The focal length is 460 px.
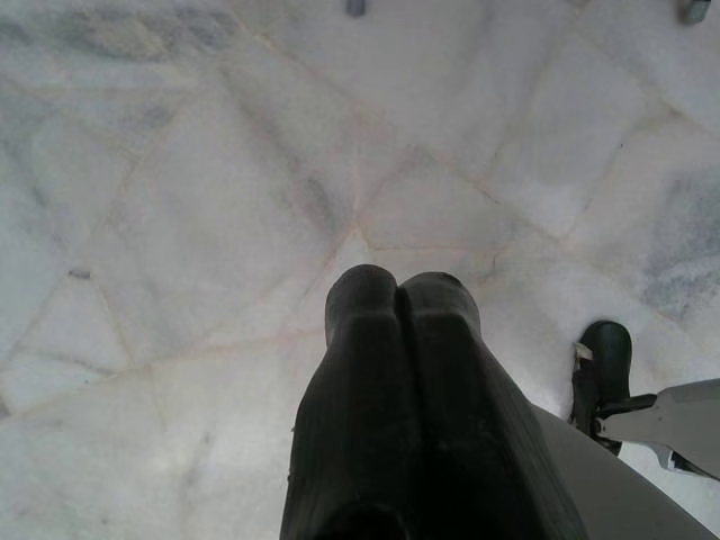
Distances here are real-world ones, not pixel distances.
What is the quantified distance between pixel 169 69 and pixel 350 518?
2.352 ft

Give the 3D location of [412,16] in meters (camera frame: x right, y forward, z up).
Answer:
(0.070, 0.630, 0.349)

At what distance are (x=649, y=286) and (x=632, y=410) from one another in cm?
20.8

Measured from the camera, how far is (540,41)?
2.052ft

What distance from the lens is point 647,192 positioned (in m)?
0.622

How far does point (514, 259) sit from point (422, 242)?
0.128 m

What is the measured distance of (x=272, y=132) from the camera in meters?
0.639

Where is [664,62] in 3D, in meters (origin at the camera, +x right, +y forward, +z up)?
(0.413, 0.621, 0.282)

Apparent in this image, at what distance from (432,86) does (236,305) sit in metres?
0.407

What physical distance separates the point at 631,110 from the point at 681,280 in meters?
0.241

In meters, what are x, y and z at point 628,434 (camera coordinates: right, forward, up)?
(0.286, 0.488, -0.177)

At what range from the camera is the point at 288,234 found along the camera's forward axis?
639 millimetres

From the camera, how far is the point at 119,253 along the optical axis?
2.134 ft

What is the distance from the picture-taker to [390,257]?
63.3 cm

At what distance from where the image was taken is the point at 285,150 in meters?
0.638

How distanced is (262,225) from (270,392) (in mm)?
233

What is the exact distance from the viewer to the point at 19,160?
657mm

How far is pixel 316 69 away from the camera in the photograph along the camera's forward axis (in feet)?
2.086
